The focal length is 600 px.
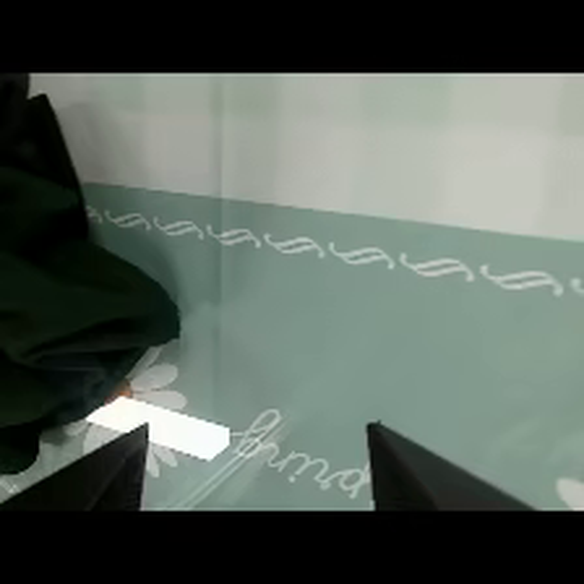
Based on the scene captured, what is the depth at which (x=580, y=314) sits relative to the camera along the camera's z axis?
243 millimetres

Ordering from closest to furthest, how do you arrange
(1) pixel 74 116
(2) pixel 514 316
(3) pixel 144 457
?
(3) pixel 144 457
(2) pixel 514 316
(1) pixel 74 116

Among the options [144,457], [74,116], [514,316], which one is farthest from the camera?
[74,116]

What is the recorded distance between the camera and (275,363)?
0.321 m

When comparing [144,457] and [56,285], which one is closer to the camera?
[144,457]

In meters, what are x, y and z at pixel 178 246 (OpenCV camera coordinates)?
(-0.041, -0.043, 0.328)

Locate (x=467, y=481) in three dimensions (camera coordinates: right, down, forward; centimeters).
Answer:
(5.3, 3.8, 14.8)

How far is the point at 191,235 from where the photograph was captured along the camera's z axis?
1.058 feet

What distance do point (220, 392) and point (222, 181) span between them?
0.120 meters

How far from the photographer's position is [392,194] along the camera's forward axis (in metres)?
0.266

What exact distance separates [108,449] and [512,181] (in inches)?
7.41

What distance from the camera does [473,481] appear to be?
0.149 metres

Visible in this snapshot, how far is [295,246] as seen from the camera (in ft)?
0.968

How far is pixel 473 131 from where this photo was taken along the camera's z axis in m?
0.244

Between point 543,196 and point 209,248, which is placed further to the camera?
point 209,248

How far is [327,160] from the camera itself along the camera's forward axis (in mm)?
276

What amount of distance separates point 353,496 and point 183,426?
0.111 metres

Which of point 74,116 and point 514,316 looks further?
point 74,116

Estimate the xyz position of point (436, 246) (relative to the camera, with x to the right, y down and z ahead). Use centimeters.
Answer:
(8.1, -3.5, 26.3)

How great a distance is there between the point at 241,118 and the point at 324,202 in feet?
0.190

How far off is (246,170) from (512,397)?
0.536 feet

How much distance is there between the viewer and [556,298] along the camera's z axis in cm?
24.6

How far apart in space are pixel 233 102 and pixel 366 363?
14.2cm
